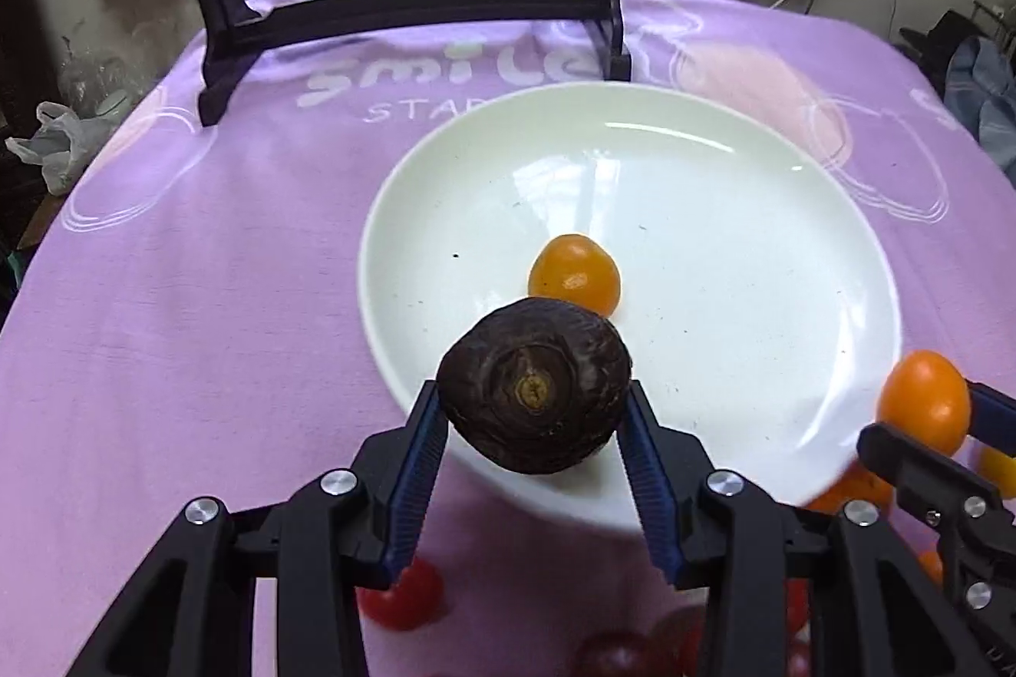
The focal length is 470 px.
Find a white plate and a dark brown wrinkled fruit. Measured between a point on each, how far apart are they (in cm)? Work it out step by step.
White plate: at (757, 317), depth ≈ 20.7 cm
Dark brown wrinkled fruit: at (535, 383), depth ≈ 10.3 cm
Offset across the image ≈ 10.8 cm
Depth offset = 20.7 - 10.3 = 10.4 cm
Distance = sqrt(offset across the image^2 + depth offset^2) = sqrt(10.8^2 + 10.4^2) = 15.0 cm
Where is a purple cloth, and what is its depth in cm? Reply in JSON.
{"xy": [181, 348], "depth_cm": 18.7}
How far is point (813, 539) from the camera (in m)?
0.06
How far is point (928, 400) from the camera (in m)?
0.10
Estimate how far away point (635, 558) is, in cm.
14.8
